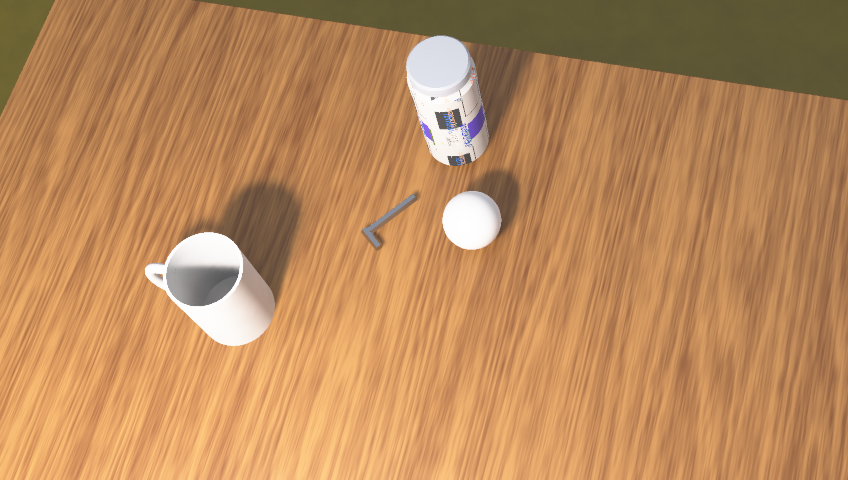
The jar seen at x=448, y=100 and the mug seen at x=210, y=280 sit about 301 mm from each other.
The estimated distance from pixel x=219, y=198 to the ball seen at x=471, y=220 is 284 mm.
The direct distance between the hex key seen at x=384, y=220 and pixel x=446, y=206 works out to 75 mm.
